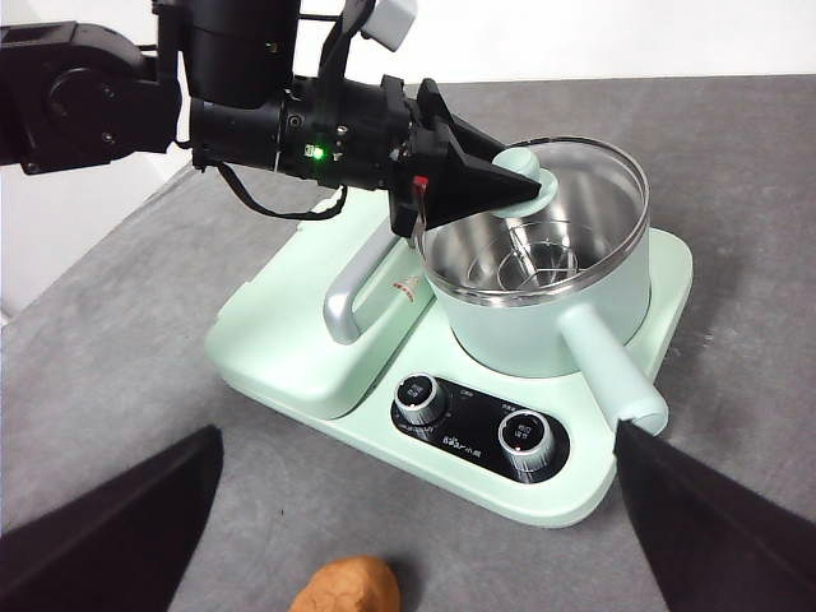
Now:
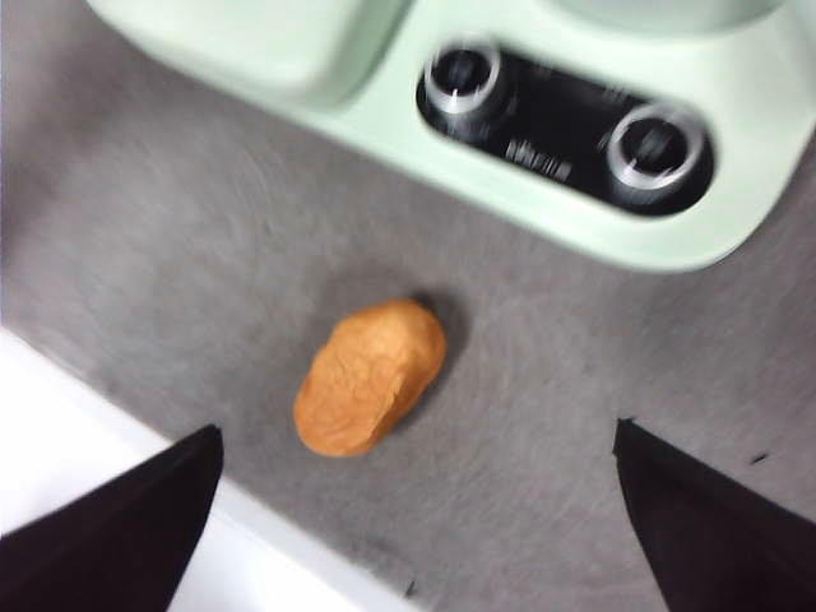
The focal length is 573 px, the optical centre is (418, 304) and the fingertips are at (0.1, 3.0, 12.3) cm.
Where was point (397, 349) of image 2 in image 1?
[357, 587]
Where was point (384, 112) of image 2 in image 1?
[372, 420]
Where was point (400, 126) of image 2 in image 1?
[381, 429]
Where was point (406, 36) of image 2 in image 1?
[389, 375]
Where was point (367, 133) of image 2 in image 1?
[361, 434]
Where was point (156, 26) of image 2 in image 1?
[240, 366]
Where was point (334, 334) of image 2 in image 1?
[313, 578]
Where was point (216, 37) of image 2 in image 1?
[277, 373]
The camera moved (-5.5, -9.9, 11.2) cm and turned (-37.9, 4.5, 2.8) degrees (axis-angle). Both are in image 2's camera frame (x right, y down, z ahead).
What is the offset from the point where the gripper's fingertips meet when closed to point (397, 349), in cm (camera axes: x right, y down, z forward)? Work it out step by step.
Match in image 1: (357, 587)
Lens distortion: small
Corrected for the turn = (357, 587) rotated by (37.9, -4.5, -2.8) degrees = (321, 190)
Shift in y = 190 − 349 = -159 px
Pixels from centre = 190 − 304 = -114 px
Depth = (focal length × move down − pixels from centre × move ahead) ÷ shift = (573 × (-9.9) − (-114) × 11.2) ÷ (-159) = (-5672.7 − (-1276.8)) ÷ (-159) = -4395.9 ÷ (-159) = 27.6 cm
Right of the camera = (x − centre x) × depth ÷ focal length = (397 − 418) × 27.6 ÷ 573 = -1.0 cm
Down from the camera = (y − centre y) × depth ÷ focal length = (349 − 304) × 27.6 ÷ 573 = 2.2 cm
From the fingertips = (right, down, depth) − fingertips = (-1.0, 2.2, 27.6) − (0.1, 3.0, 12.3) = (-1.1, -0.8, 15.3) cm
Between the fingers? no
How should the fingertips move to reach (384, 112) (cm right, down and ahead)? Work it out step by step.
Match in image 1: (372, 420)
Lens distortion: small
Corrected for the turn = (372, 420) rotated by (37.9, -4.5, -2.8) degrees = (314, 22)
Shift in y = 22 − 112 = -90 px
Pixels from centre = 22 − 304 = -282 px
Depth = (focal length × move down − pixels from centre × move ahead) ÷ shift = (573 × (-9.9) − (-282) × 11.2) ÷ (-90) = (-5672.7 − (-3158.4)) ÷ (-90) = -2514.3 ÷ (-90) = 27.9 cm
Right of the camera = (x − centre x) × depth ÷ focal length = (384 − 418) × 27.9 ÷ 573 = -1.7 cm
Down from the camera = (y − centre y) × depth ÷ focal length = (112 − 304) × 27.9 ÷ 573 = -9.3 cm
From the fingertips = (right, down, depth) − fingertips = (-1.7, -9.3, 27.9) − (0.1, 3.0, 12.3) = (-1.8, -12.3, 15.6) cm
Between the fingers? no
